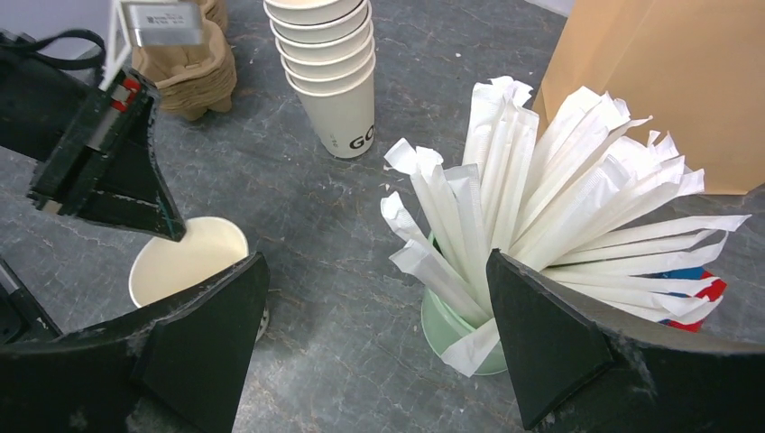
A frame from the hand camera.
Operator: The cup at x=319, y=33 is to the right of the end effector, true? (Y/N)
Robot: N
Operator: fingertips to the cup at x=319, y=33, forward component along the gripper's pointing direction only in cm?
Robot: 20.9 cm
